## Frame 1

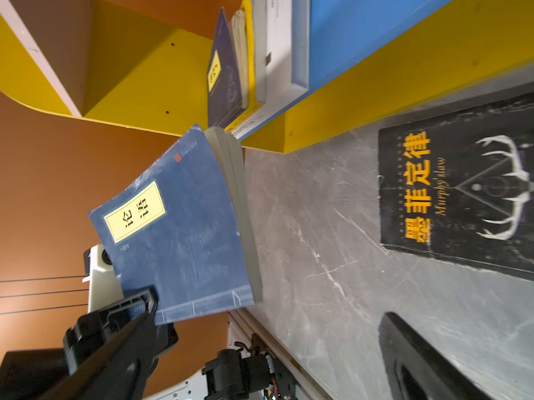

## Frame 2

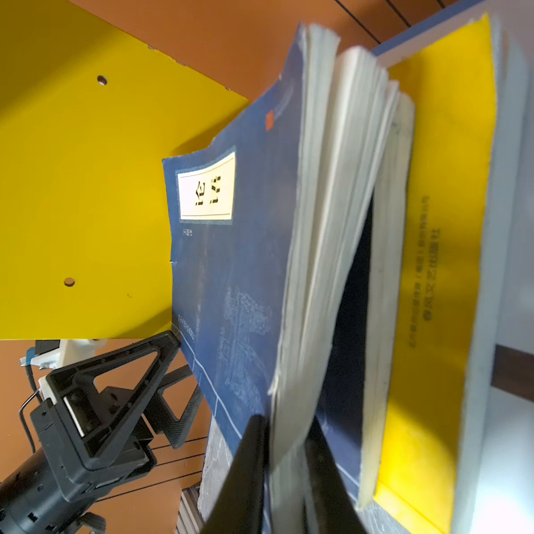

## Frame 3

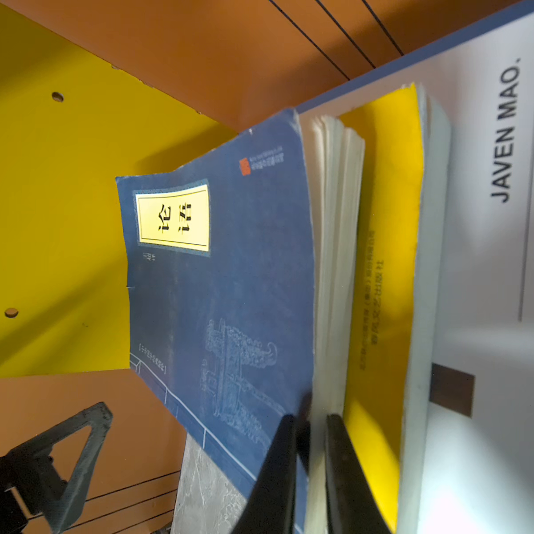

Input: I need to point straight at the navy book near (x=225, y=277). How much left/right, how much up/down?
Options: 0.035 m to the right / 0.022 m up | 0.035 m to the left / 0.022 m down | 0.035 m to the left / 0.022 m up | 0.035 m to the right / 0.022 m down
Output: 0.035 m to the left / 0.022 m up
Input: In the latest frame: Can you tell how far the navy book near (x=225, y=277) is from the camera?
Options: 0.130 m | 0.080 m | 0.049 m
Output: 0.130 m
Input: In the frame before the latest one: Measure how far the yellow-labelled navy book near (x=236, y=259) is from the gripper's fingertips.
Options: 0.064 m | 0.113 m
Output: 0.064 m
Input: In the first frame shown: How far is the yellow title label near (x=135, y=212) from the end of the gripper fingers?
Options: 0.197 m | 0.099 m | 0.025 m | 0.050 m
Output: 0.197 m
